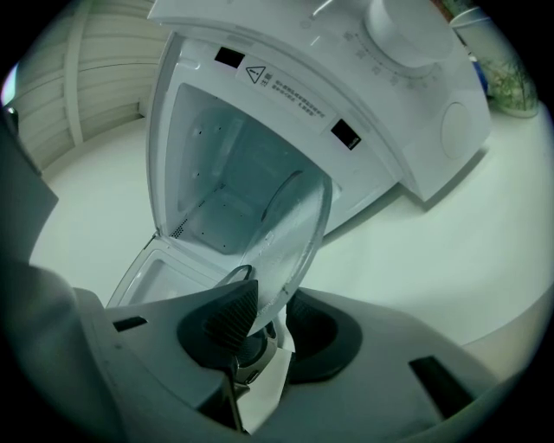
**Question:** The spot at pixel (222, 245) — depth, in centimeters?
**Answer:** 31.3 centimeters.

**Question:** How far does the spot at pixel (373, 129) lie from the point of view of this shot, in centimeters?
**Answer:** 6.6 centimeters.

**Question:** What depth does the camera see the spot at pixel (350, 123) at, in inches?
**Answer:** 2.7 inches.

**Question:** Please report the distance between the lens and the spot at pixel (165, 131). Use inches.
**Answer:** 3.8 inches.

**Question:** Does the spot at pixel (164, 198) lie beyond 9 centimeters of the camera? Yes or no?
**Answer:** Yes.

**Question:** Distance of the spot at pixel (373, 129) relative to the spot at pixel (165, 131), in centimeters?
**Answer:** 18.3 centimeters.

